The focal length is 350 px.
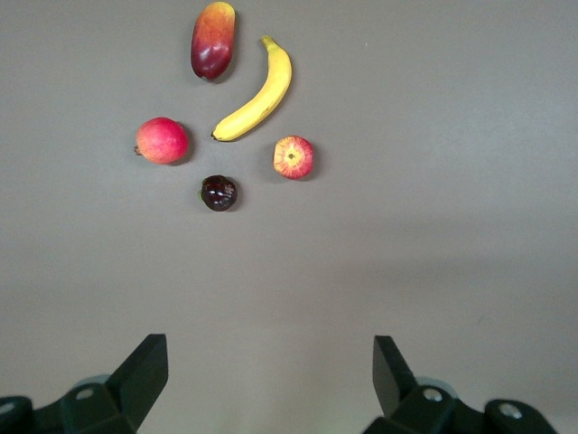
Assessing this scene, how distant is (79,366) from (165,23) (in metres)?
0.652

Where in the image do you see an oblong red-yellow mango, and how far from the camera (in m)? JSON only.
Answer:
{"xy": [213, 41], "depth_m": 0.540}

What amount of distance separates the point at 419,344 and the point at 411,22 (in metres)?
0.566

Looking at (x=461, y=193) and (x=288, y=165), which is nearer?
(x=288, y=165)

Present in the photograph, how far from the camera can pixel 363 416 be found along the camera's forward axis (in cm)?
66.4

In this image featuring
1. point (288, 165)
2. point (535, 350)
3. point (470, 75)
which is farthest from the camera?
point (535, 350)

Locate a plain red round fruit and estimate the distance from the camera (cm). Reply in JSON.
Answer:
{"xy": [163, 140], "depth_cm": 55.2}

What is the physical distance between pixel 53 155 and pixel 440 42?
27.68 inches

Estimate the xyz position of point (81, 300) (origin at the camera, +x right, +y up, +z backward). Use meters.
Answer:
(-0.396, -0.150, -0.653)

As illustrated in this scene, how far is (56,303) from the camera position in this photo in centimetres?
65.5

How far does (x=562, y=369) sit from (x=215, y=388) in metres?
0.647

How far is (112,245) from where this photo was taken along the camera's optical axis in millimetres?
640

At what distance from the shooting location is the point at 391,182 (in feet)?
2.004

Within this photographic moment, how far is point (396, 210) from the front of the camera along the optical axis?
0.615 meters

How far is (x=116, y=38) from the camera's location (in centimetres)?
59.8

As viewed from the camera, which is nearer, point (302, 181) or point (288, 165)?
point (288, 165)

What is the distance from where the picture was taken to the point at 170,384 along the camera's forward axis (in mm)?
668

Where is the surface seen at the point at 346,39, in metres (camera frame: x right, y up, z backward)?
(0.092, 0.307, -0.588)

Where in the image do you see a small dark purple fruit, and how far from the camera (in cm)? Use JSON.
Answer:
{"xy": [219, 193], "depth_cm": 57.0}

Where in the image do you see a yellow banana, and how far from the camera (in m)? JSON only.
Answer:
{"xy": [257, 95], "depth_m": 0.571}

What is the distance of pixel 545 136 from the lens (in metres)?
0.593
